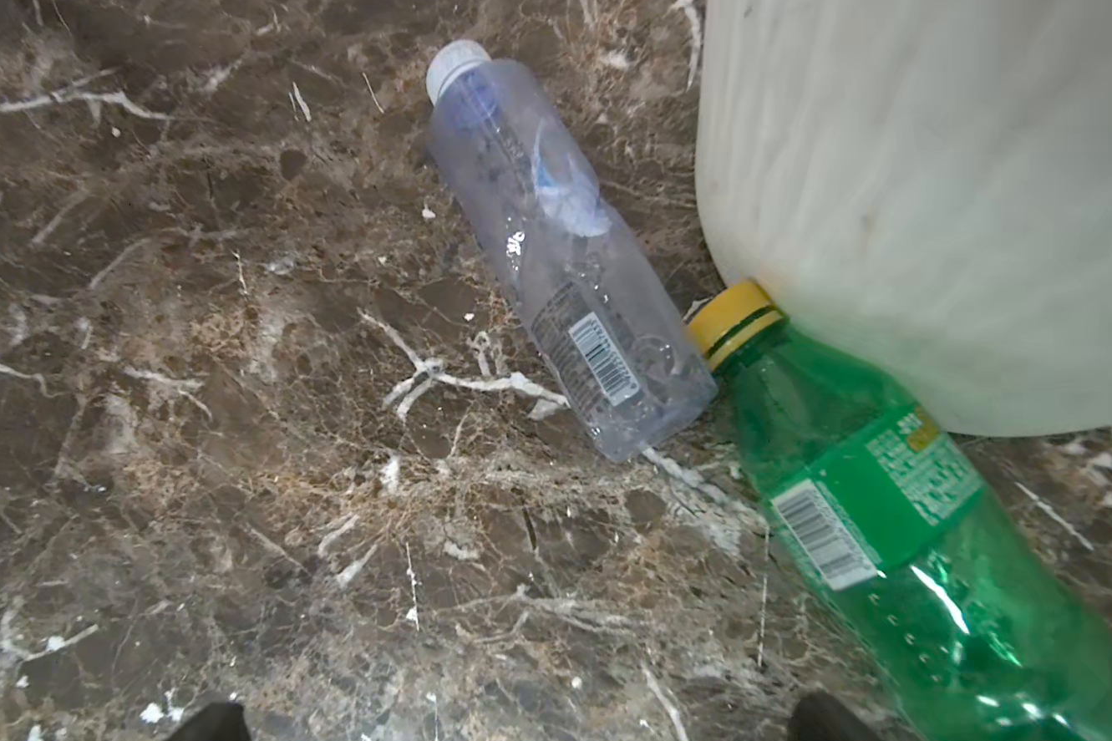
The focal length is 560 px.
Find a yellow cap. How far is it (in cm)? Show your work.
Location: (734, 320)
Edges: (697, 345), (766, 295)
Apparent size = sqrt((766 - 697)^2 + (345 - 295)^2) = 85 px
True size ≈ 2.9 cm
Depth = focal length * true size / apparent size = 560 * 2.9 / 85 = 19.1 cm
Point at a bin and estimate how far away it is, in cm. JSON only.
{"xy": [977, 172], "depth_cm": 10.1}
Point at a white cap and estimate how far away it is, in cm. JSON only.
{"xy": [457, 69], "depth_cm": 24.2}
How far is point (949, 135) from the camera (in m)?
0.100
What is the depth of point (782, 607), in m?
0.216
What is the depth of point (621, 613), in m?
0.226
